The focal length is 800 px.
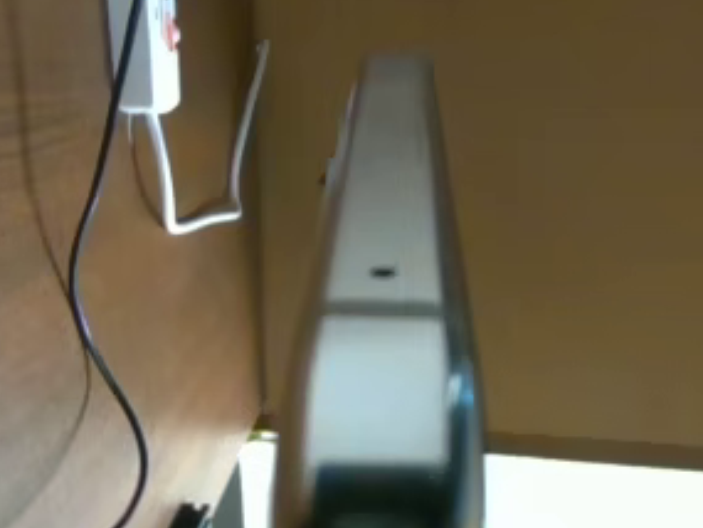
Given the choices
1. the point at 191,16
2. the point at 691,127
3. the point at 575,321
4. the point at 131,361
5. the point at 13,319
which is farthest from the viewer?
the point at 575,321

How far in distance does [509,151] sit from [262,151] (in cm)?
27.0

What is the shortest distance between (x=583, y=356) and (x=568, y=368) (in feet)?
0.074

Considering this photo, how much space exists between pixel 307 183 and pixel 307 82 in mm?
108

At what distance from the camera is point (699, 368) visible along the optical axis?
0.896 meters

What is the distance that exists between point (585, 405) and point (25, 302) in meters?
0.703

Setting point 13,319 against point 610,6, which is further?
point 610,6

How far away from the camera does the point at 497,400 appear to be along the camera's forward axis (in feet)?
3.093

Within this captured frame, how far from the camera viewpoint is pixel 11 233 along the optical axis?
384 mm

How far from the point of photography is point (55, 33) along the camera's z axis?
42.7cm

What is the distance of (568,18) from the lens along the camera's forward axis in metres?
0.824

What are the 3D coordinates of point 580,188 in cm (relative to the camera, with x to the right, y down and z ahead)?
(24.9, -8.1, 86.3)

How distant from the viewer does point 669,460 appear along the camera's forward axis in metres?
0.925

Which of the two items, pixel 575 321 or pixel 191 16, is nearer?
pixel 191 16

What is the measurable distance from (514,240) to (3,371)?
621 millimetres

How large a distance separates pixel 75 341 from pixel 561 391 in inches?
24.83

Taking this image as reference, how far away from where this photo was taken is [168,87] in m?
0.528

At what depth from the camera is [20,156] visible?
39.2 cm

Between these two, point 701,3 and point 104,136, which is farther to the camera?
point 701,3

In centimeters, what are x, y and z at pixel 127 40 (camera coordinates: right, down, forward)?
(-12.5, -12.4, 46.7)

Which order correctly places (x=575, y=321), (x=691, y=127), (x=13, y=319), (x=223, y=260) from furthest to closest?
(x=575, y=321), (x=691, y=127), (x=223, y=260), (x=13, y=319)

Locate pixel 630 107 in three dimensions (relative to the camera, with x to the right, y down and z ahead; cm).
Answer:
(29.2, -16.3, 83.6)

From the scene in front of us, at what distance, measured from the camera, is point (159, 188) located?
58.6 cm
